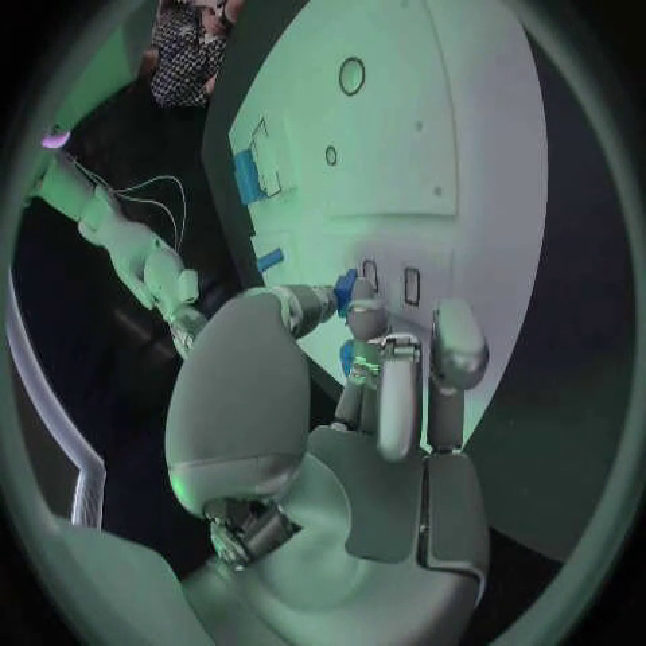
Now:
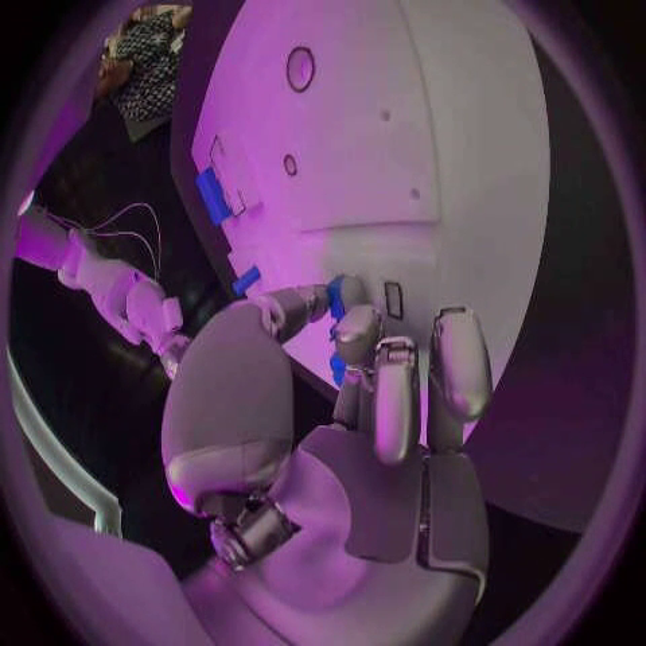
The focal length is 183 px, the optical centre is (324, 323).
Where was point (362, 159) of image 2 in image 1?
[396, 158]
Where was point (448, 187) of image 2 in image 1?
[465, 190]
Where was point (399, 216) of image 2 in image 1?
[422, 209]
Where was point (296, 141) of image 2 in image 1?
[340, 136]
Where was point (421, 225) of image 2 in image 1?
[441, 220]
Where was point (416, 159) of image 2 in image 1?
[440, 163]
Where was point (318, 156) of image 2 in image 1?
[357, 151]
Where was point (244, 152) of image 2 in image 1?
[286, 139]
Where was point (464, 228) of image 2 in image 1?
[477, 224]
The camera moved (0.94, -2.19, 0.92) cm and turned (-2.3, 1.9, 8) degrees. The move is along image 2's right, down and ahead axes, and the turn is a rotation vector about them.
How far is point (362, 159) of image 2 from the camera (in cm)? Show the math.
Same point in image 1: (396, 158)
Lens distortion: too large to triangulate
Estimated depth: about 7.5 cm
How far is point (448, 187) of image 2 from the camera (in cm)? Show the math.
Same point in image 1: (465, 190)
Lens distortion: too large to triangulate
Estimated depth: about 6.0 cm
